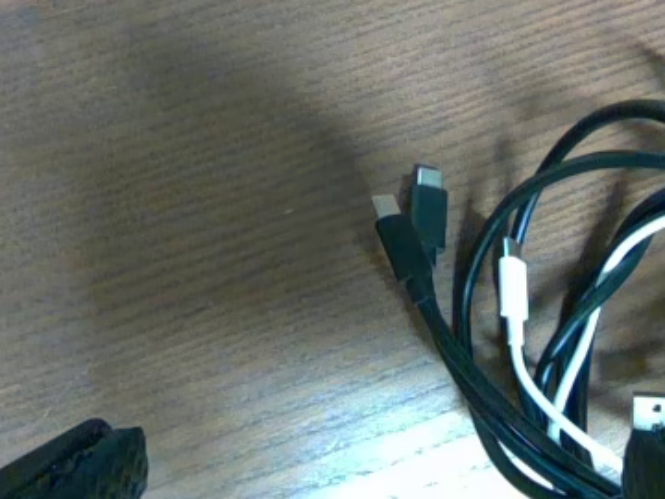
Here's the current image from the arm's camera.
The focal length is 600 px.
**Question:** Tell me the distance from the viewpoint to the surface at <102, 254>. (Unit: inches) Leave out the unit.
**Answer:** 7.3

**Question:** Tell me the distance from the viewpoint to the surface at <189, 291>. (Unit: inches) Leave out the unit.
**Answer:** 7.3

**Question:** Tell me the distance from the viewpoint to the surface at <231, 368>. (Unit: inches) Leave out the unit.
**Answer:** 7.2

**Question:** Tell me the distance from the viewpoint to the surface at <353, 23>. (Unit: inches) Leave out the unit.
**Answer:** 7.8

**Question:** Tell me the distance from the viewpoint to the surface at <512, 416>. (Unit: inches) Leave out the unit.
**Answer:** 6.0

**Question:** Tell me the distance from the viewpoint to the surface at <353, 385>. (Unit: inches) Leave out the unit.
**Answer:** 7.3

